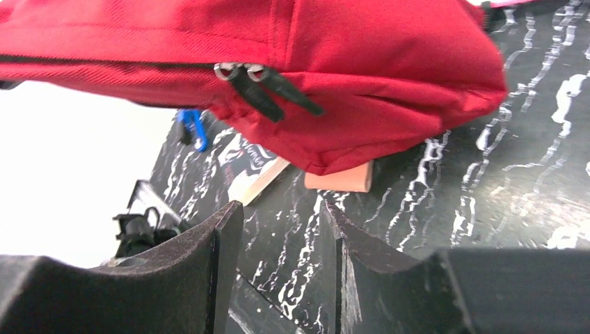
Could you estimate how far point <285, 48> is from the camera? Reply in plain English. The distance between the lens and point <285, 48> is 16.5 centimetres.
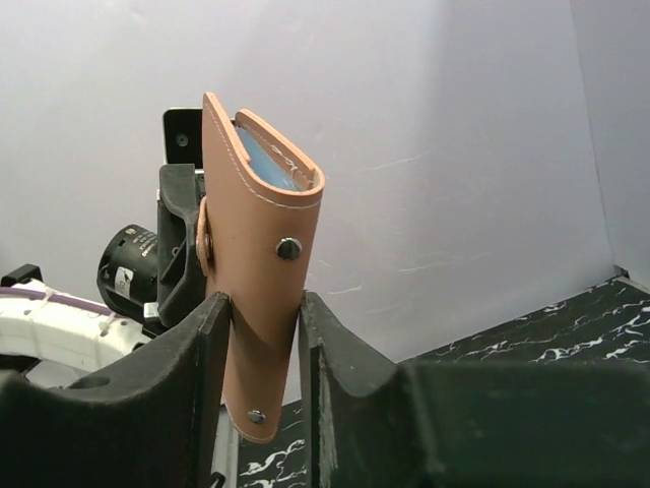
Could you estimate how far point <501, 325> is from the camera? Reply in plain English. The distance between the lens and point <501, 325> is 79.0 centimetres.
